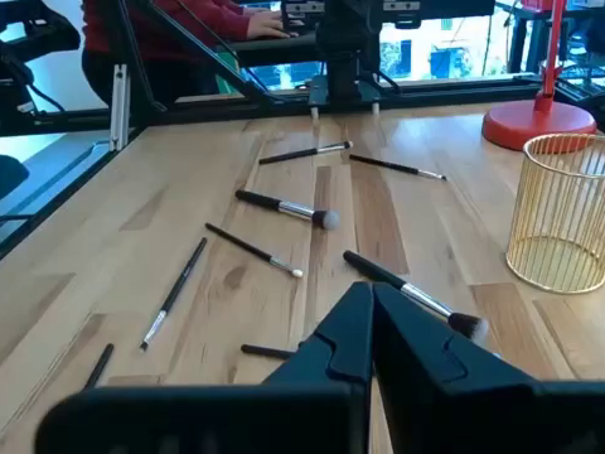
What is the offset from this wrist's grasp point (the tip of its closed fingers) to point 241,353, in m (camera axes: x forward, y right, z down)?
(0.187, -0.063, 0.071)

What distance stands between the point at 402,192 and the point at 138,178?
0.353m

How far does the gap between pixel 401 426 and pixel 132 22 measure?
813mm

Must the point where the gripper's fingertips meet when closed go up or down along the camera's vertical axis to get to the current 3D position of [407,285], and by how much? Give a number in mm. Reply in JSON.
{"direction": "down", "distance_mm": 28}

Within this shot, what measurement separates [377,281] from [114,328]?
213mm

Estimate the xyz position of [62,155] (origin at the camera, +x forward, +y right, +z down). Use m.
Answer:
(0.753, -0.419, -0.125)

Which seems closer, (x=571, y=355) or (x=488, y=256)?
(x=571, y=355)

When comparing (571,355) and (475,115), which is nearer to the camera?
(571,355)

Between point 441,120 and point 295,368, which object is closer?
point 295,368

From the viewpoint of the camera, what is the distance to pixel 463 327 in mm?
275

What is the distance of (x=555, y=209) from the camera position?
0.277 m

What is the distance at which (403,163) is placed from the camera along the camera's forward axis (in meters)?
0.527

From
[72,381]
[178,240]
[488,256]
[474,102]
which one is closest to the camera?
[72,381]

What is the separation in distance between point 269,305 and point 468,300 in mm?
157

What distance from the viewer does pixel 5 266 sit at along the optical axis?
1.388 feet

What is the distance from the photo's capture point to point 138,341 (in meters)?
0.318

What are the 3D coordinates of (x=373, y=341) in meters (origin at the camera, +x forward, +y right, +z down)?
(0.084, 0.015, 0.024)

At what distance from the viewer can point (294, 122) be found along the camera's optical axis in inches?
27.51

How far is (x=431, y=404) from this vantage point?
60 millimetres

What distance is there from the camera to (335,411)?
34mm

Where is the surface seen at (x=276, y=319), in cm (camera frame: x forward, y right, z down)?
(31.8, -1.9, 7.1)

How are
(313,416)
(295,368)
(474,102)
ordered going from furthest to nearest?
1. (474,102)
2. (295,368)
3. (313,416)

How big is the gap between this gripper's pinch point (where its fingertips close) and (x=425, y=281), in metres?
0.240

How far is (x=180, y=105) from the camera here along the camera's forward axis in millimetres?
777

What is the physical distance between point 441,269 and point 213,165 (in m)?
0.361

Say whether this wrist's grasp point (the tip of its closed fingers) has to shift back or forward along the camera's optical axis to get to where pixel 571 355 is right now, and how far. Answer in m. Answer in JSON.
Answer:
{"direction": "forward", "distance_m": 0.146}

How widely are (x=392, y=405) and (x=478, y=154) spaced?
0.510m
